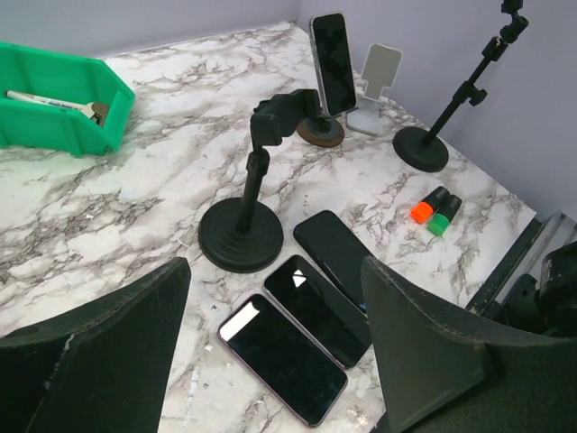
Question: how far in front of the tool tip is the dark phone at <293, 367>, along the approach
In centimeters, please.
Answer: 4 centimeters

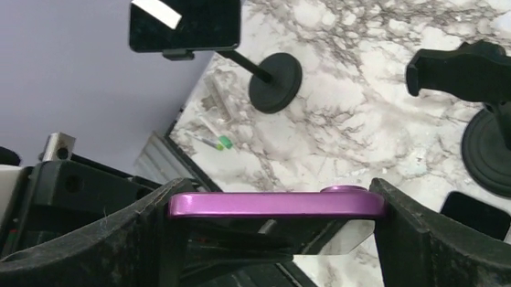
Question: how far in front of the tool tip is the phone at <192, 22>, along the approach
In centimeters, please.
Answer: 32 centimeters

